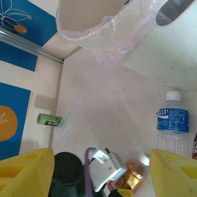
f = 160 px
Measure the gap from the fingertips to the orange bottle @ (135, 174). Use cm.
32.7 cm
